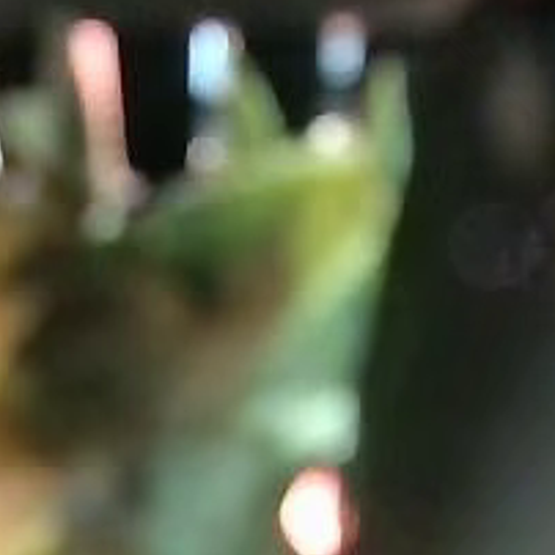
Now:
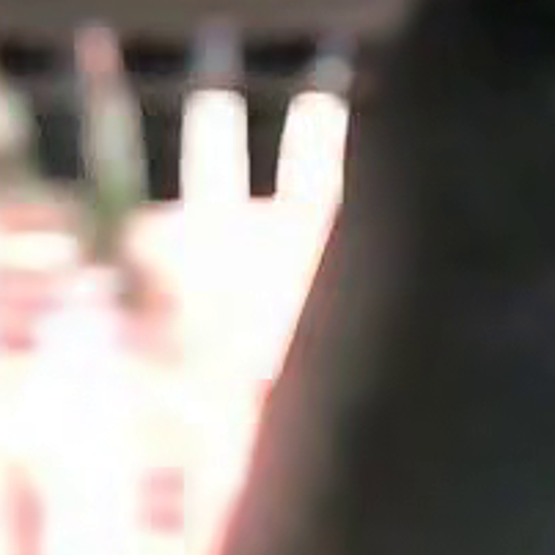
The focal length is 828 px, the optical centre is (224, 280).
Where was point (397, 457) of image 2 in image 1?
on the gripper
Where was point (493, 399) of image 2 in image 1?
on the gripper
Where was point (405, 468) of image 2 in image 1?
on the gripper
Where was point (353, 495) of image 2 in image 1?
on the gripper
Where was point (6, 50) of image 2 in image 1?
on the gripper
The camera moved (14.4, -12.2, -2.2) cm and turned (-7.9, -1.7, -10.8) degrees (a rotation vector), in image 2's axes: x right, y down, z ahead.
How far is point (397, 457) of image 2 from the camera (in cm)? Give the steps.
In image 1: it moves with the camera, so can't triangulate
Depth by eye: about 7.0 cm
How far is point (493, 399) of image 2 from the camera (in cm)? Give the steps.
In image 1: it moves with the camera, so can't triangulate
Depth by eye: about 6.2 cm
